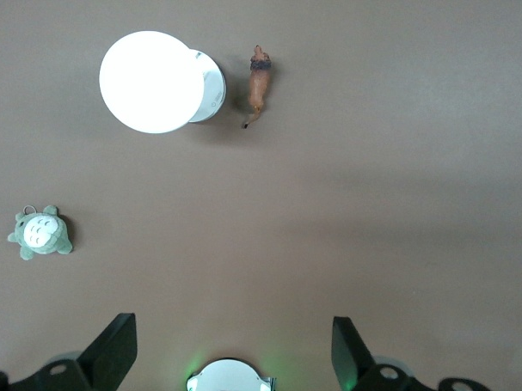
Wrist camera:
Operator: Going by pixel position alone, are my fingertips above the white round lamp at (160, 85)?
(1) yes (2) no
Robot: 2
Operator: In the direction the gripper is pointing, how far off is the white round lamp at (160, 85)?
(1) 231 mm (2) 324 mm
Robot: 1
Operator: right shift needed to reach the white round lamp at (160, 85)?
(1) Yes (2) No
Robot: 2
